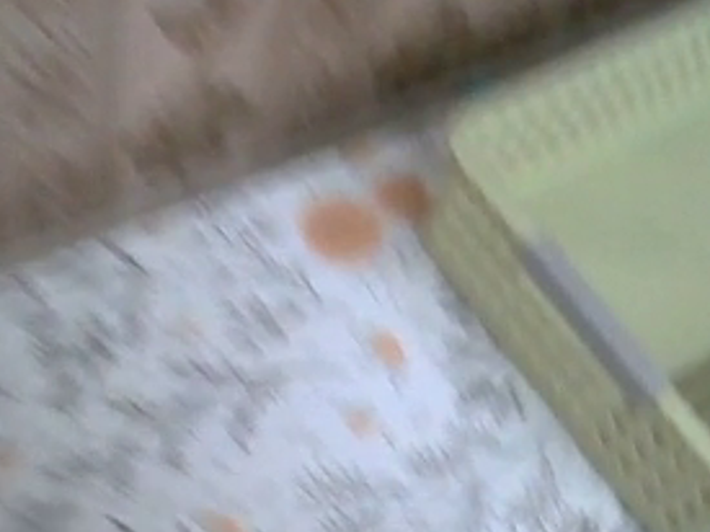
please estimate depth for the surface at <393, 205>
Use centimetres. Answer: approximately 51.5 centimetres
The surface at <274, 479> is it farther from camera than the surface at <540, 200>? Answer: no
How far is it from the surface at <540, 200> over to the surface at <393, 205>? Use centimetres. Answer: approximately 7.8 centimetres
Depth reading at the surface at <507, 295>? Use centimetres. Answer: approximately 45.2 centimetres
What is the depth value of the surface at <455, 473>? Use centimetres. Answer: approximately 43.9 centimetres
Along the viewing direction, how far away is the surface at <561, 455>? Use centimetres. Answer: approximately 45.6 centimetres
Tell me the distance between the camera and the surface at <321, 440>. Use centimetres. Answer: approximately 43.4 centimetres
